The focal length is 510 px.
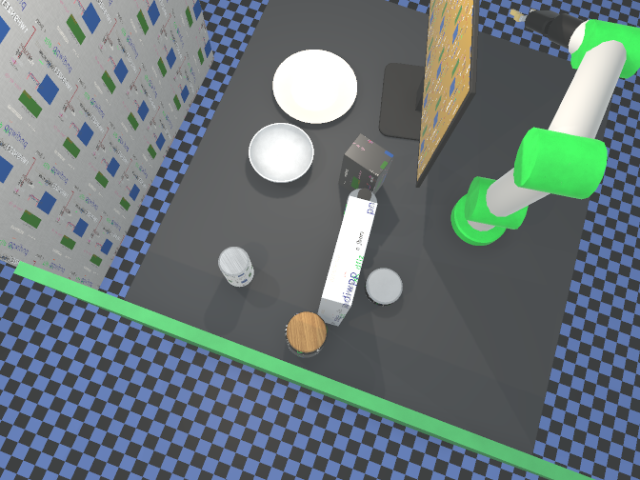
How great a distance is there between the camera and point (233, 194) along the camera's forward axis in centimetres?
124.5

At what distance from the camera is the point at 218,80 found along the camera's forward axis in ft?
6.627

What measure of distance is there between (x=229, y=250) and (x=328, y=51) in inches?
24.62

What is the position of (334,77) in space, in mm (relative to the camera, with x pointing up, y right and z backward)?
(432, 39, -1344)

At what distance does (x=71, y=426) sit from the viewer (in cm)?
163.9

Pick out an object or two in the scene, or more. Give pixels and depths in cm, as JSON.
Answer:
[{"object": "can", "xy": [236, 266], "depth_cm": 107.0}, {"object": "jar", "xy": [306, 334], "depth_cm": 102.2}, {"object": "box", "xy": [347, 260], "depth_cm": 89.8}, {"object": "monitor", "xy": [440, 83], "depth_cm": 99.1}]

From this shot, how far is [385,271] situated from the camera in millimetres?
1169

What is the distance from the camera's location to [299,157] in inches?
50.14

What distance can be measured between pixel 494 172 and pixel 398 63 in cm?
39.0

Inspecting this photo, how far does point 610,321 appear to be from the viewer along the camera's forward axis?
1.808 metres

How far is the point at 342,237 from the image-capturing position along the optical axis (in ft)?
2.984

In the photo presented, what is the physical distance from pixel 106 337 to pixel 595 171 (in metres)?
1.551

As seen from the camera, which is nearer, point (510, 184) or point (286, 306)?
point (510, 184)

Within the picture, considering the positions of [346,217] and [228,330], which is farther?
[228,330]

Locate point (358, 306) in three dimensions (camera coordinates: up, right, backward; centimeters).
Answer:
(-15.5, 9.0, -117.9)

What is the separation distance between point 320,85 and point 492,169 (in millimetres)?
498

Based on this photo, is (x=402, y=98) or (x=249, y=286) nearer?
(x=249, y=286)

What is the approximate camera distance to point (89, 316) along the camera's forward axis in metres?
1.739
